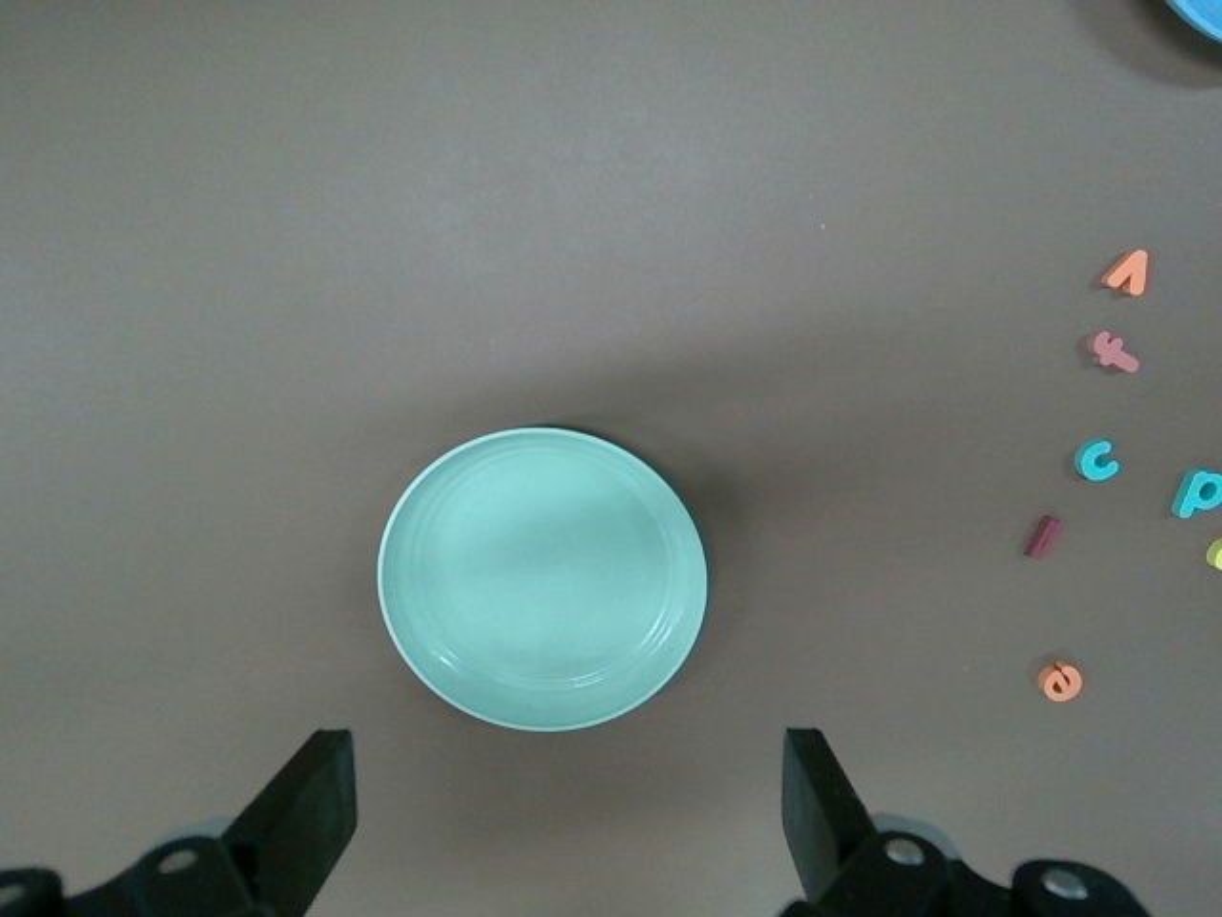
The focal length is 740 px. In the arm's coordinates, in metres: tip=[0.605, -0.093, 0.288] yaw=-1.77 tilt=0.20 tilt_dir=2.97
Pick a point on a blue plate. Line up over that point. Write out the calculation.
Blue plate: pixel (545, 577)
Spot straight below the gripper: (595, 443)
Error right in the picture ≈ -0.034 m
Error up in the picture ≈ -0.089 m
Picture right, in the arm's axes = (cos(yaw), sin(yaw)) = (cos(-1.77), sin(-1.77)) = (-0.198, -0.980)
Picture up, in the arm's axes = (-sin(yaw), cos(yaw)) = (0.980, -0.198)
Move = error right × picture right + error up × picture up = -0.034 × (-0.198, -0.980) + (-0.089) × (0.980, -0.198) = (-0.080, 0.051) m
New position = tip + move = (0.605, -0.093) + (-0.080, 0.051) = (0.525, -0.042) m
Length of the move = √((-0.080)² + 0.051²) = 0.095 m
Lined up before moving (within 0.02 m)? 0.095 ≥ 0.02, so no
